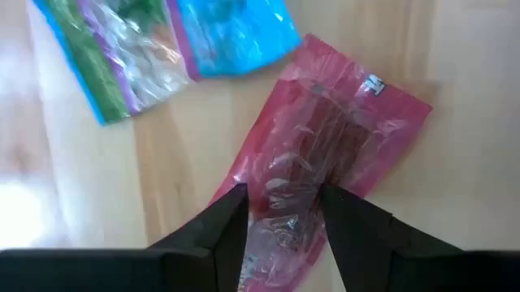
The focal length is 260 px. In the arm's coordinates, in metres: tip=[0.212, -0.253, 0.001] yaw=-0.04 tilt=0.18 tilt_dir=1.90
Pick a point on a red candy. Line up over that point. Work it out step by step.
Red candy: pixel (325, 154)
Where the gripper would land: (286, 194)
Offset right in the picture ≈ 0.014 m
Offset up in the picture ≈ 0.018 m
Picture right, in the arm's axes = (cos(yaw), sin(yaw)) = (cos(-0.04), sin(-0.04)) = (0.999, -0.040)
Picture up, in the arm's axes = (-sin(yaw), cos(yaw)) = (0.040, 0.999)
Move = offset right × picture right + offset up × picture up = 0.014 × (0.999, -0.040) + 0.018 × (0.040, 0.999) = (0.015, 0.017) m
New position = tip + move = (0.212, -0.253) + (0.015, 0.017) = (0.227, -0.236) m
Length of the move = √(0.015² + 0.017²) = 0.023 m
Lined up to begin with (within 0.02 m)? 0.023 ≥ 0.02, so no
